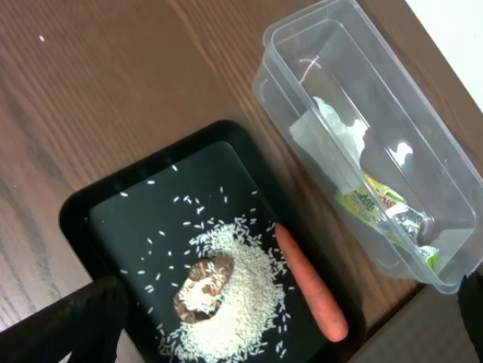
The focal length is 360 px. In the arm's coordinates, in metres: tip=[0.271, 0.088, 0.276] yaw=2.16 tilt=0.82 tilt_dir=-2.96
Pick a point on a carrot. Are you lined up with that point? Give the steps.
Carrot: pixel (329, 317)
Going straight down, the gripper lands at: (178, 274)
Offset right in the image ~ 0.151 m
Offset up in the image ~ -0.042 m
Image right, in the arm's axes = (cos(yaw), sin(yaw)) = (cos(2.16), sin(2.16)) = (-0.556, 0.831)
Image up, in the arm's axes = (-sin(yaw), cos(yaw)) = (-0.831, -0.556)
Move = offset right * image right + offset up * image up = 0.151 * (-0.556, 0.831) + (-0.042) * (-0.831, -0.556) = (-0.049, 0.149) m
Target = tip + move = (0.271, 0.088) + (-0.049, 0.149) = (0.222, 0.237) m
Distance to move = sqrt((-0.049)**2 + 0.149**2) = 0.157 m
Lined up (within 0.02 m)? 0.157 >= 0.02, so no
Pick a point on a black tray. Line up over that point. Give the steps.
Black tray: pixel (108, 220)
Going straight down, the gripper lands at: (178, 274)
Offset right in the image ~ -0.069 m
Offset up in the image ~ 0.048 m
Image right, in the arm's axes = (cos(yaw), sin(yaw)) = (cos(2.16), sin(2.16)) = (-0.556, 0.831)
Image up, in the arm's axes = (-sin(yaw), cos(yaw)) = (-0.831, -0.556)
Move = offset right * image right + offset up * image up = -0.069 * (-0.556, 0.831) + 0.048 * (-0.831, -0.556) = (-0.002, -0.084) m
Target = tip + move = (0.271, 0.088) + (-0.002, -0.084) = (0.269, 0.004) m
Distance to move = sqrt((-0.002)**2 + (-0.084)**2) = 0.084 m
Lined up before moving (within 0.02 m)? 0.084 >= 0.02, so no
